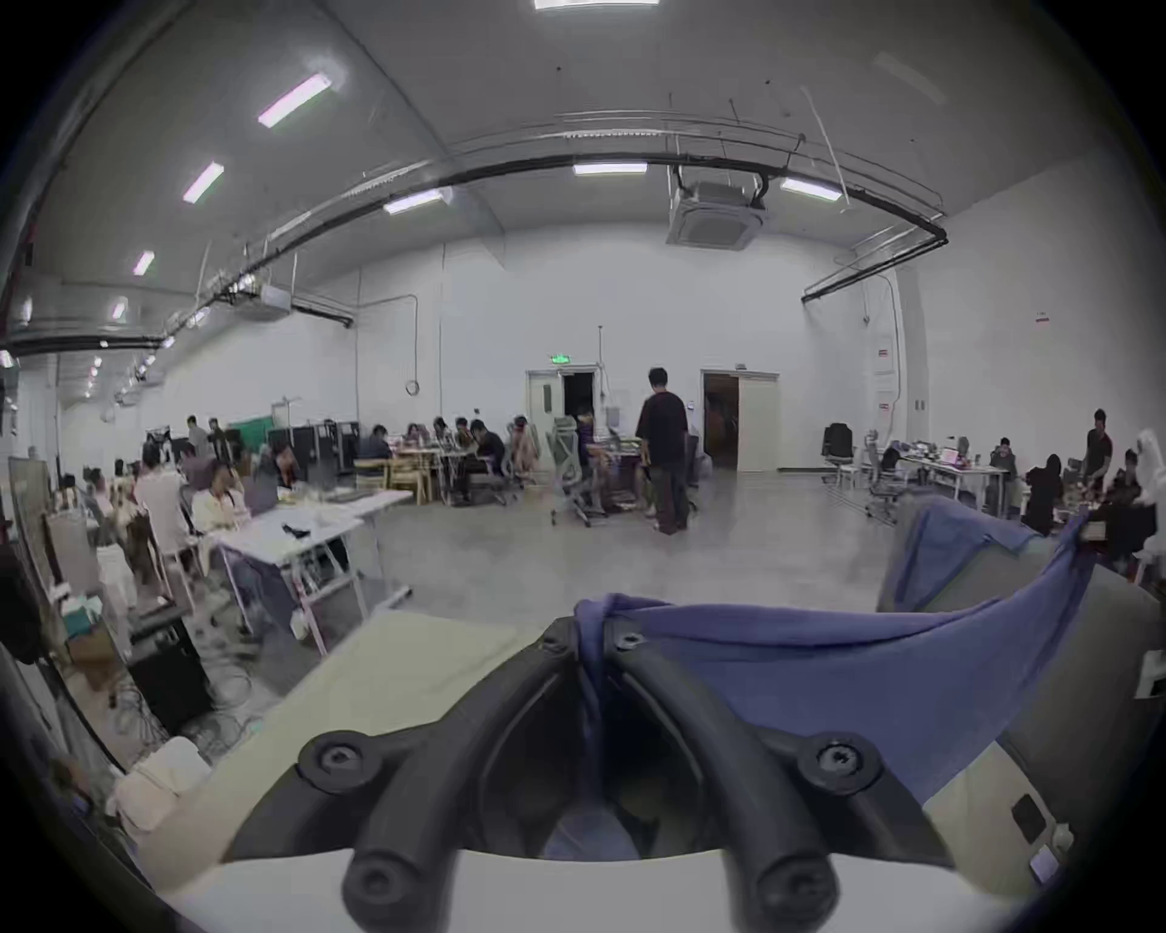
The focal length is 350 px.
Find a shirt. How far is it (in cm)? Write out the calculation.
Location: (662, 426)
Endpoints: (661, 392), (661, 465)
Apparent size = 465 - 392 = 73 px
Real size ≈ 71.7 cm
Distance from the camera = focal length × real size / apparent size = 350 × 71.7 / 73 = 343.8 cm
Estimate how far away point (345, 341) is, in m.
7.052
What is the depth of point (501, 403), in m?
7.011
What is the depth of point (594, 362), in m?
6.699
